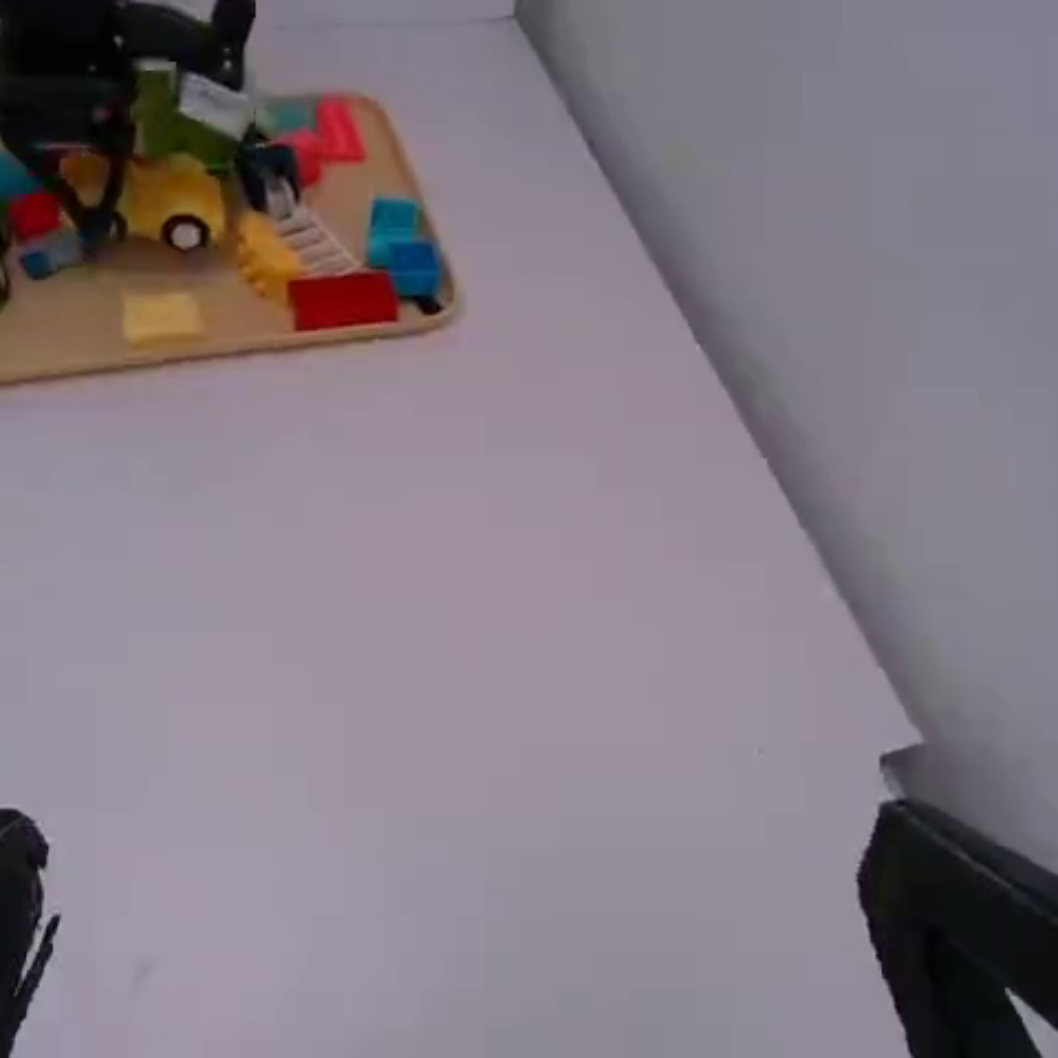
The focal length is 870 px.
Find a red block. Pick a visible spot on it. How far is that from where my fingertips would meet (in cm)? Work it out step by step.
Where the fingertips would meet: at (458, 856), depth ≈ 9.5 cm
Red block: at (353, 298), depth ≈ 53.9 cm
Ahead = object depth - fingertip depth = 53.9 - 9.5 = 44.4 cm
Right of the fingertips ≈ -6.2 cm
Down from the fingertips ≈ -18.5 cm
Straight-line distance = √(ahead² + right² + down²) = √(44.4² + (-6.2)² + (-18.5)²) = 48.5 cm
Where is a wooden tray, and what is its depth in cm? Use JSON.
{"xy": [60, 325], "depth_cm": 52.8}
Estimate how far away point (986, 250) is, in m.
0.384
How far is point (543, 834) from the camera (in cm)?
38.8
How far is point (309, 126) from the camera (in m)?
0.653
